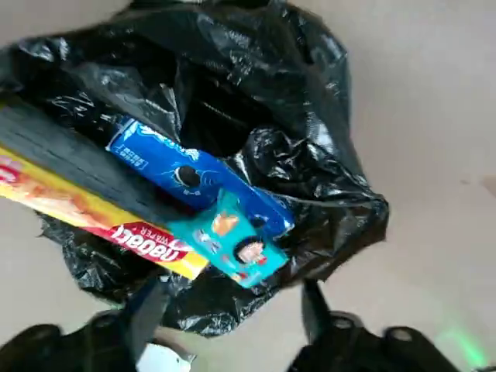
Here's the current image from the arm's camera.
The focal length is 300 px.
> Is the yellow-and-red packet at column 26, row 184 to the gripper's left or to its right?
left
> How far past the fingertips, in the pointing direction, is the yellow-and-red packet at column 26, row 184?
1.5 inches
